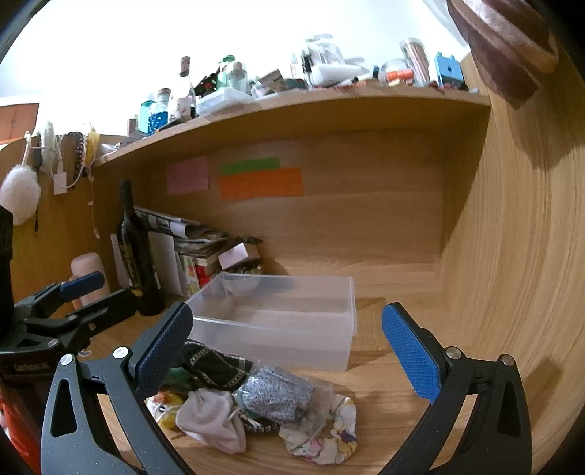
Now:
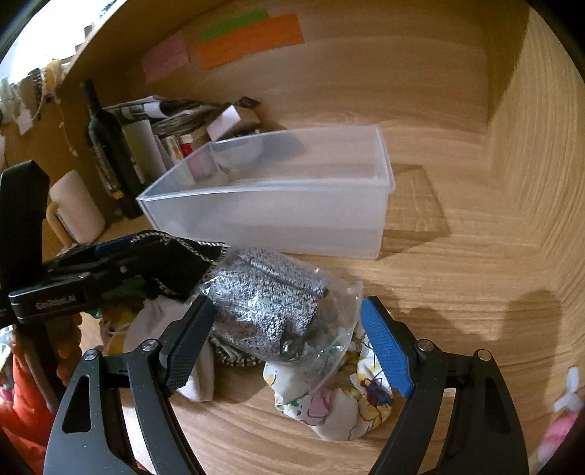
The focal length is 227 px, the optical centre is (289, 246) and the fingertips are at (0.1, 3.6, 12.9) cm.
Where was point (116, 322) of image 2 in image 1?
[167, 403]
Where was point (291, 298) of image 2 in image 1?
[298, 391]
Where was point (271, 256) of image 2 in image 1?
[282, 371]
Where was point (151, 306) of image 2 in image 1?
[195, 395]
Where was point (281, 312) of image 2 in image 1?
[295, 397]
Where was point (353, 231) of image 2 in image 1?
[331, 354]
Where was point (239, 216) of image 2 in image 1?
[247, 338]
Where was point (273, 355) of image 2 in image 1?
[290, 419]
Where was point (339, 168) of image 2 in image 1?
[320, 304]
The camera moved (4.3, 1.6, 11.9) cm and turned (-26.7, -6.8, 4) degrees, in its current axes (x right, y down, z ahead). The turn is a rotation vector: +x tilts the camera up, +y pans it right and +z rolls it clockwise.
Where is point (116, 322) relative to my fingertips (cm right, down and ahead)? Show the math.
Match in image 1: (167, 403)
Lens distortion: too large to triangulate
Estimated depth ≈ 13.9 cm
Right of the camera ≈ -14.3 cm
Down from the camera ≈ 6.4 cm
Offset = (right, down, depth) - fingertips = (-14.3, 6.4, 13.9) - (0.1, 3.6, 12.9) = (-14.4, 2.8, 1.0) cm
Would the fingertips close on that exact spot? no
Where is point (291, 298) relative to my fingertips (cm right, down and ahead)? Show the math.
Match in image 1: (298, 391)
Lens distortion: too large to triangulate
Estimated depth ≈ 12.7 cm
Right of the camera = (x - centre x) * depth / focal length = (291 - 289) * 12.7 / 227 = 0.1 cm
Down from the camera = (y - centre y) * depth / focal length = (298 - 246) * 12.7 / 227 = 2.9 cm
Offset = (right, down, depth) - fingertips = (0.1, 2.9, 12.7) - (0.1, 3.6, 12.9) = (0.0, -0.7, -0.2) cm
Would the fingertips close on that exact spot? yes
